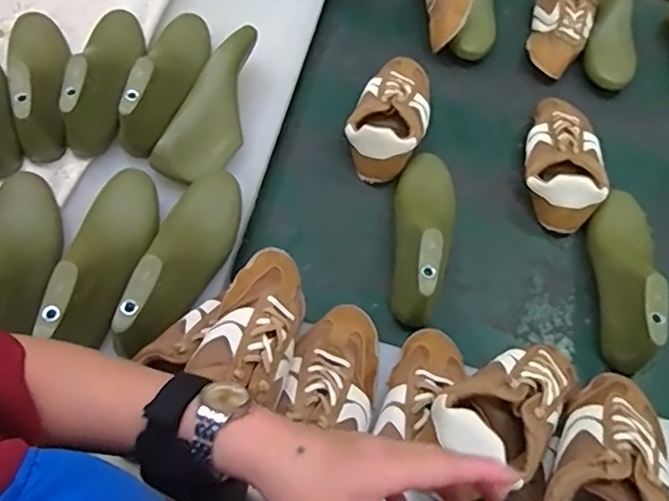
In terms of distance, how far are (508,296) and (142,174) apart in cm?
50.3

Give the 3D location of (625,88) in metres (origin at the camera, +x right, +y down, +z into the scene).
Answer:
(0.479, -0.270, 0.982)

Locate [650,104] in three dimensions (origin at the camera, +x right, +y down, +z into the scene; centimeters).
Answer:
(52.0, -24.2, 98.4)

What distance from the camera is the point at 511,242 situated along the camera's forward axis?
821mm

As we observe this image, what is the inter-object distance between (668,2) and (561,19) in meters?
0.27

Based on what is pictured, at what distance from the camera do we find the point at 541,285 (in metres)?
0.79

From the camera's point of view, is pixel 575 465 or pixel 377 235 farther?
pixel 377 235

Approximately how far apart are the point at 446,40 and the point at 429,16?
6.0cm

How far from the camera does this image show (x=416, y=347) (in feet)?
2.08

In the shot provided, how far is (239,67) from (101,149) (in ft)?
0.72

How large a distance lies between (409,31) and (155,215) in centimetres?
56.2

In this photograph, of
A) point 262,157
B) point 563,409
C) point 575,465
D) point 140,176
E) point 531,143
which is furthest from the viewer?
point 531,143

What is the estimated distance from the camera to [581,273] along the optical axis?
0.80 metres

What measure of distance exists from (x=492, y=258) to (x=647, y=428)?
0.957ft

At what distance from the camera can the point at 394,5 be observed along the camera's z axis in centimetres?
98.8

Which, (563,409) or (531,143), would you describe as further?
(531,143)

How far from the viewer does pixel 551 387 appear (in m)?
0.59

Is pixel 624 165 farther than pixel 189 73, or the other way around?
pixel 624 165

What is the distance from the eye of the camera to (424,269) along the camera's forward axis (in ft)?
2.21

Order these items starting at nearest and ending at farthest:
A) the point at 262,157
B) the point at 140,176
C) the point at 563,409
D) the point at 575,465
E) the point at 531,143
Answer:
1. the point at 575,465
2. the point at 563,409
3. the point at 140,176
4. the point at 262,157
5. the point at 531,143

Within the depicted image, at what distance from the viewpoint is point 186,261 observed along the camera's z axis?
0.62m

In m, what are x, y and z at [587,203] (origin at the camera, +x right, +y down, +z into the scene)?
(0.339, -0.065, 0.798)

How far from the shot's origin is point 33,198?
65.4 cm
